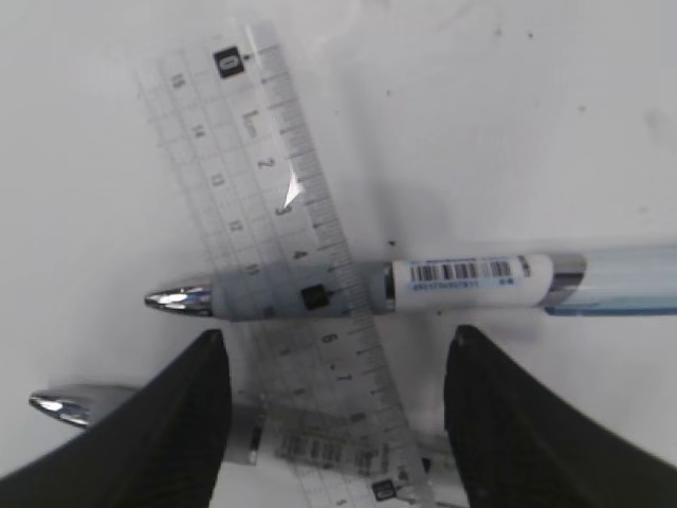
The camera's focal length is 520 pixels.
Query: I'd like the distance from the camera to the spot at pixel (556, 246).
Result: 0.12 m
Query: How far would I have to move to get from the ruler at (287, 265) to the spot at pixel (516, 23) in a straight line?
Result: 0.07 m
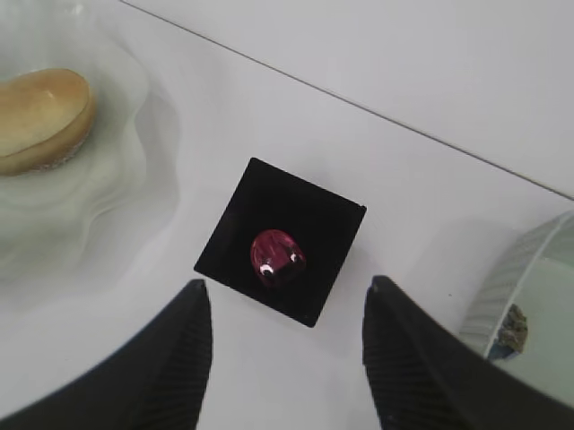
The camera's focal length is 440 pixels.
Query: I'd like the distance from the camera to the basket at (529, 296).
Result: 0.33 m
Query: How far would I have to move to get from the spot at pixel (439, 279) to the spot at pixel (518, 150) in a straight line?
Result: 0.12 m
